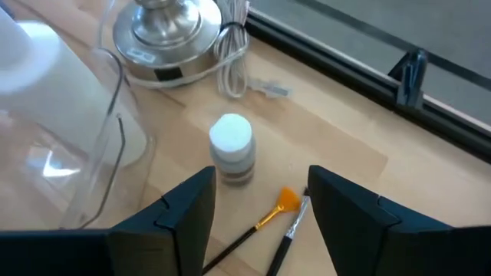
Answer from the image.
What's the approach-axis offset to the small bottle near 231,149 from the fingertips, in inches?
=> 2
